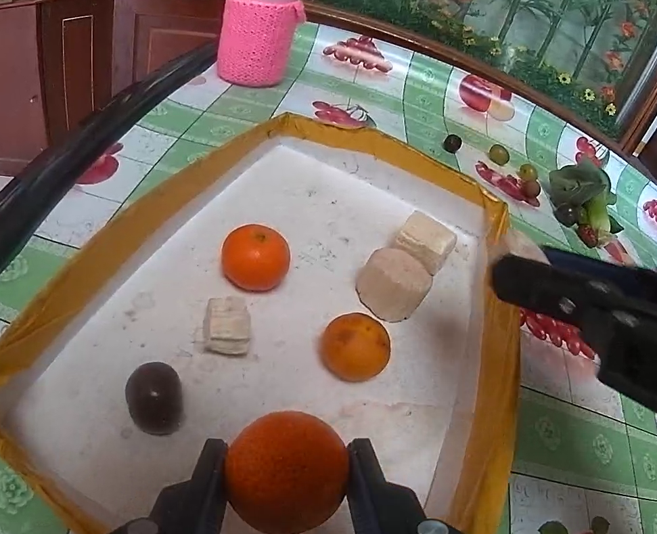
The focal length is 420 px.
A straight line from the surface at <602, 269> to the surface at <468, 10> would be 1.278 m long.
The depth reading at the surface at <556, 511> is 0.174 m.
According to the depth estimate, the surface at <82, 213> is 0.224 m from the camera.
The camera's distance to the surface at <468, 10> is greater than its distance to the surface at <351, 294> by 0.840 m.
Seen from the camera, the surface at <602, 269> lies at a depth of 0.149 m.
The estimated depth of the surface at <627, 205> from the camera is 0.568 m.
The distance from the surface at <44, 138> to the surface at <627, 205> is 1.630 m.
